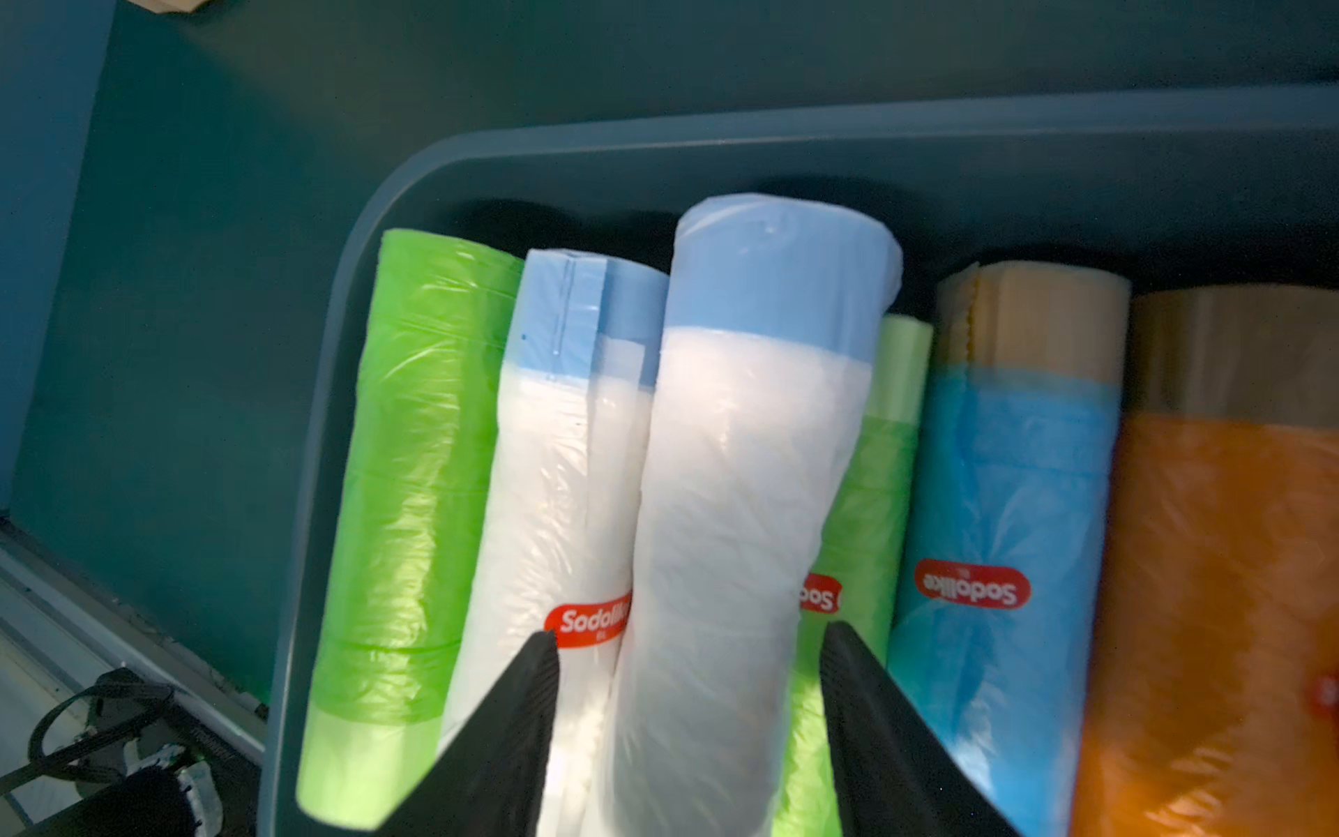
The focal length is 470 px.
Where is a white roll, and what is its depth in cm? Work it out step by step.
Pixel: (583, 344)
Edges: (483, 531), (631, 556)
Size in pixels = sqrt((631 - 483)**2 + (556 - 531)**2) = 150 px
Actual size ~ 3.9 cm
Distance = focal length * actual size / size in pixels = 470 * 3.9 / 150 = 12.2 cm
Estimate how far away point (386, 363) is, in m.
0.125
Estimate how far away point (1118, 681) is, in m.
0.112
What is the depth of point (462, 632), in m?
0.126
